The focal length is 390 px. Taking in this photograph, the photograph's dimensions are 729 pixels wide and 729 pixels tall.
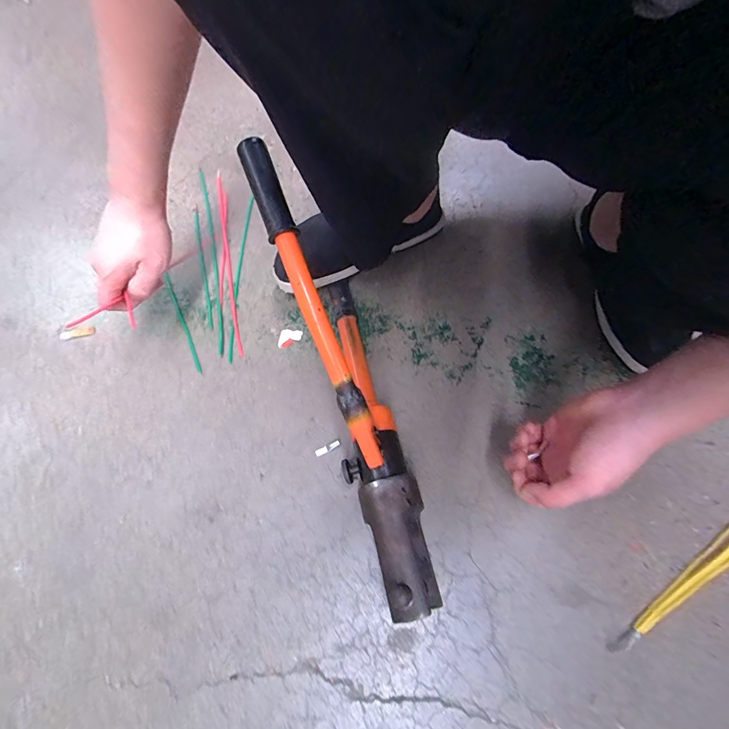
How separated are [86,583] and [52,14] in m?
1.226

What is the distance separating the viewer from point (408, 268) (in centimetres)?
57.6

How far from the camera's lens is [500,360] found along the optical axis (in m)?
0.504

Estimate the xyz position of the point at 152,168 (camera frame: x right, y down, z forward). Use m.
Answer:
(-0.220, -0.202, 0.400)

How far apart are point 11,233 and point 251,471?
1.847 feet

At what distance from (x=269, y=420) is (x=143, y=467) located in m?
0.154

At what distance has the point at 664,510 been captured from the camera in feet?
1.362

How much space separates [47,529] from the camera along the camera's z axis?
435mm

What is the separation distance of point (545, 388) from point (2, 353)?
721mm

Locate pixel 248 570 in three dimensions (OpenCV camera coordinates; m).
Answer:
(-0.122, 0.217, 0.407)

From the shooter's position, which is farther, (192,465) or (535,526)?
(192,465)

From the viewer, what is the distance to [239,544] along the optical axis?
16.48 inches

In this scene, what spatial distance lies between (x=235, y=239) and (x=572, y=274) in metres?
0.505

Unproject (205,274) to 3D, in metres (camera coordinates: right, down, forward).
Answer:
(-0.236, -0.133, 0.574)

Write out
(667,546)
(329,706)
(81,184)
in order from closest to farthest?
(329,706), (667,546), (81,184)

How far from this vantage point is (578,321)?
20.58 inches

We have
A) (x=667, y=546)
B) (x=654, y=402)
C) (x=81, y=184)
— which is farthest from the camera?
(x=81, y=184)

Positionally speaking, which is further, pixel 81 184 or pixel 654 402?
pixel 81 184

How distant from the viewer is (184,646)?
38.5cm

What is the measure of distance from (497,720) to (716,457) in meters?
0.367

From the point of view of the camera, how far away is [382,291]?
1.840 ft

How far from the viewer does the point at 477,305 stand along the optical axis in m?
0.541

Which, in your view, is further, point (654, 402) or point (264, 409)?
point (264, 409)
